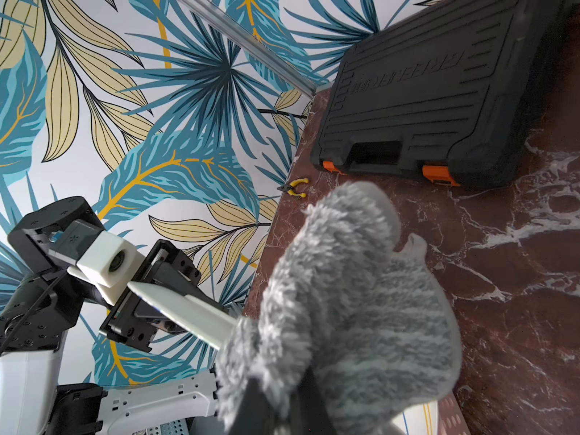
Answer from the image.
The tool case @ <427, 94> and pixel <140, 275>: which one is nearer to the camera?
pixel <140, 275>

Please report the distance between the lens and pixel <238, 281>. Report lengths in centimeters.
84.7 cm

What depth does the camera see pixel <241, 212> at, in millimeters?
801 mm

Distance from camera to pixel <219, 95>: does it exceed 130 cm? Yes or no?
no

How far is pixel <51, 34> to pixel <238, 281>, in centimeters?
74.4 cm

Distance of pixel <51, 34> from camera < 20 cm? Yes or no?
no

